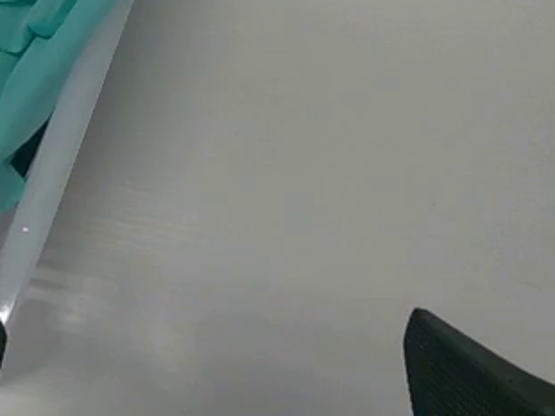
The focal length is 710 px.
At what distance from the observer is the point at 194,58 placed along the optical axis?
0.399 meters

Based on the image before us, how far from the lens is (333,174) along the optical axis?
15.95 inches

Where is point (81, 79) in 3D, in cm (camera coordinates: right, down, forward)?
(-7.8, -5.1, 27.8)

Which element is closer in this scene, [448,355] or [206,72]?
[448,355]

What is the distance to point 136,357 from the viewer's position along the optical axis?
0.362 m

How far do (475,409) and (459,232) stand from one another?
0.319m

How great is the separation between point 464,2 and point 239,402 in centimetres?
27.6

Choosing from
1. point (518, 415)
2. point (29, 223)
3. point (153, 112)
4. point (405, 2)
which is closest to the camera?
point (518, 415)

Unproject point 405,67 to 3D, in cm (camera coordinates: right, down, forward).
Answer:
(7.5, -8.3, 42.8)

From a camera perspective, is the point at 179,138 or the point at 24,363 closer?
the point at 24,363

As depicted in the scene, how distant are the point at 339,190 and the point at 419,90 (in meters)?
0.081

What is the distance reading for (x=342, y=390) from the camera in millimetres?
383

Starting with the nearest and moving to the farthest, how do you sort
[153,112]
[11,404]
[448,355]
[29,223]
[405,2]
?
[448,355] < [29,223] < [11,404] < [153,112] < [405,2]

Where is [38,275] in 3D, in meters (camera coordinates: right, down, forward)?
(-0.125, 0.035, 0.358)

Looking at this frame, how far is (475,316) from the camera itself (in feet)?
1.339

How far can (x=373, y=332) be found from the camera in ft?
1.289

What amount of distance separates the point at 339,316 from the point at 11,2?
0.229 metres

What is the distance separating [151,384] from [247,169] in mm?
128

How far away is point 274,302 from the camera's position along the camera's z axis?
38.3 cm

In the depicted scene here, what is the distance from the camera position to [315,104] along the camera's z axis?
0.411 m

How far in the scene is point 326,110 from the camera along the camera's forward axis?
411 mm

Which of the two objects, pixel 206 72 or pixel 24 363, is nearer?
pixel 24 363

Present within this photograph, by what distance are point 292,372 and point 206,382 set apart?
0.047 m
